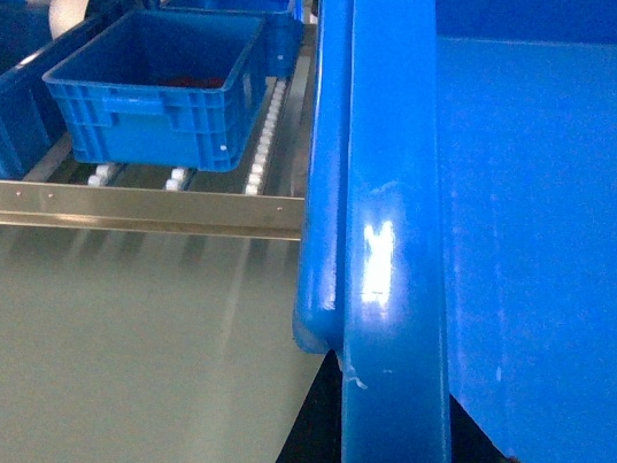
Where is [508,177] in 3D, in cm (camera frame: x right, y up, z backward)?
(10.8, 2.9, -24.9)

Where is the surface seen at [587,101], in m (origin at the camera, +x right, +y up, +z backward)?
(0.162, 0.075, -0.267)

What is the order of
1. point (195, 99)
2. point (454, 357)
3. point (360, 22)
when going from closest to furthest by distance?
1. point (360, 22)
2. point (454, 357)
3. point (195, 99)

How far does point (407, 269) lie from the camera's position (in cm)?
7.2

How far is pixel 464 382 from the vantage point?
0.210m

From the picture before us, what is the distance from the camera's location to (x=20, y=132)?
2.807ft

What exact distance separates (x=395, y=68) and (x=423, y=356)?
0.048 m

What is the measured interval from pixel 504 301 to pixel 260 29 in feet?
3.192

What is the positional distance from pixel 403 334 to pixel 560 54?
282 millimetres

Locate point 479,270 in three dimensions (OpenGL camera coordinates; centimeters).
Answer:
(8.6, -2.0, -23.0)

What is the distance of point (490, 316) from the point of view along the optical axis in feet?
0.725

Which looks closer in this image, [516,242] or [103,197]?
[516,242]

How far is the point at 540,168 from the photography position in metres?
0.251

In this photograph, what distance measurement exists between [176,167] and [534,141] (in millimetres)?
760

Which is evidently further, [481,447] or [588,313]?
[588,313]

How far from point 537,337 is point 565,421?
3.9cm

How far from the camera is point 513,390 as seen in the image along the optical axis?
8.22 inches

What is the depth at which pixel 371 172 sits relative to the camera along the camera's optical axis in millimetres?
77

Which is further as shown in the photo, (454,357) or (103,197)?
(103,197)

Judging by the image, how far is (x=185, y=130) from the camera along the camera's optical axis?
84.9 centimetres

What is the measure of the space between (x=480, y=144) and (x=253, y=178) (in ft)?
2.399

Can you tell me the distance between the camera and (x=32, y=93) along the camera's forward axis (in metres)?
0.888

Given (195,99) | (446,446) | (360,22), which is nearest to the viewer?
(446,446)
